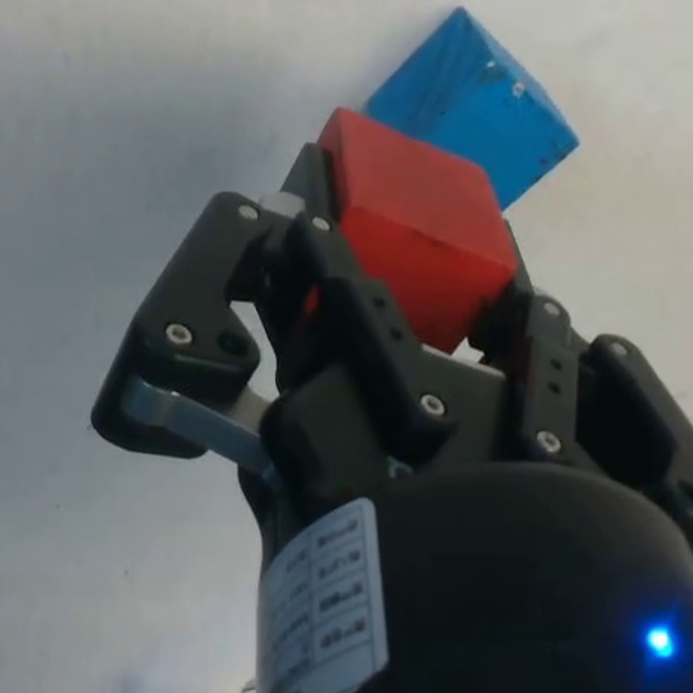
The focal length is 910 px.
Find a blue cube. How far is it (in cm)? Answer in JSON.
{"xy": [460, 95], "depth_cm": 30.8}
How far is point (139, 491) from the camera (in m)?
0.494
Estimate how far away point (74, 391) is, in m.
0.444
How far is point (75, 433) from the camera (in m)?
0.462
